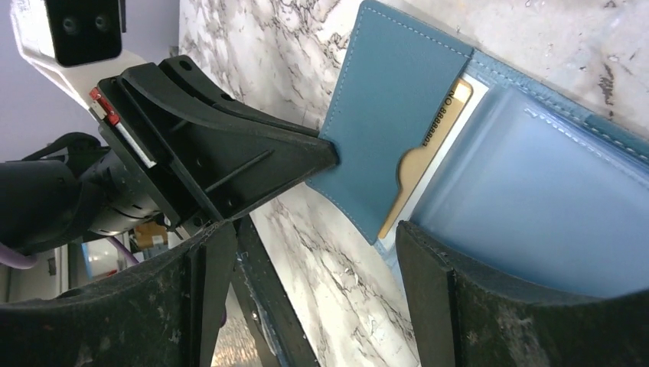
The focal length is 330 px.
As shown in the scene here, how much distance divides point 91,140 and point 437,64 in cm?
27.9

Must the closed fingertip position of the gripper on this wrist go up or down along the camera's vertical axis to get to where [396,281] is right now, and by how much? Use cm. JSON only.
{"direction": "down", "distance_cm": 2.9}

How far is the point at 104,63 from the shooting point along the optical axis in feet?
0.629

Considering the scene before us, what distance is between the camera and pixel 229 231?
5.48 inches

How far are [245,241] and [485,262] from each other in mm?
288

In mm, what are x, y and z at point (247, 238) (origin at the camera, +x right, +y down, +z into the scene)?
(-84, 57, 357)

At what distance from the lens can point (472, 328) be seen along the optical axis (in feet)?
0.232

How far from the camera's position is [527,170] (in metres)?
0.104

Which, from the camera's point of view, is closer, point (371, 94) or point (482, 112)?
point (482, 112)

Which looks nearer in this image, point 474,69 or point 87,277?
point 474,69

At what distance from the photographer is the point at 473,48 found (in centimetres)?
11.5

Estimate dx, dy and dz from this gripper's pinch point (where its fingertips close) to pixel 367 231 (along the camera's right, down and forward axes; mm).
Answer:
(27, 5, 26)

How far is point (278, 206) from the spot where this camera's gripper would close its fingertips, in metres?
0.130

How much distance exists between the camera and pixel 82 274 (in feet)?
7.268

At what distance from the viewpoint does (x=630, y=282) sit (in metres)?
0.086

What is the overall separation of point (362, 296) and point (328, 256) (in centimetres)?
3.7

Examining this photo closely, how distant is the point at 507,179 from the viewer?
0.110 metres

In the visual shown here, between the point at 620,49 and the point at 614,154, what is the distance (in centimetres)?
2.7

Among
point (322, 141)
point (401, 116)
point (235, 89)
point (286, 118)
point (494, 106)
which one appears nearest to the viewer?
point (494, 106)

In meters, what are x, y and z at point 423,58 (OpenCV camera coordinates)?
(0.037, -0.049, 0.127)

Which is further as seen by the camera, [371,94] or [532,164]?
[371,94]

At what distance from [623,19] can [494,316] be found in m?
0.083

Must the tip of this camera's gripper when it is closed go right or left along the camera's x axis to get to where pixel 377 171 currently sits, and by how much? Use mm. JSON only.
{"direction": "right", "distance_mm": 30}

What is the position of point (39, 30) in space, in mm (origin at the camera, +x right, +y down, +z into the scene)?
(-144, -78, 165)

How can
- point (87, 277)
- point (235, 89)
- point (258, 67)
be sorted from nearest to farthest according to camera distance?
point (258, 67) < point (235, 89) < point (87, 277)

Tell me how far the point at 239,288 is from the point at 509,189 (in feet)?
1.140

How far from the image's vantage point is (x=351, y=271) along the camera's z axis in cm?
19.9
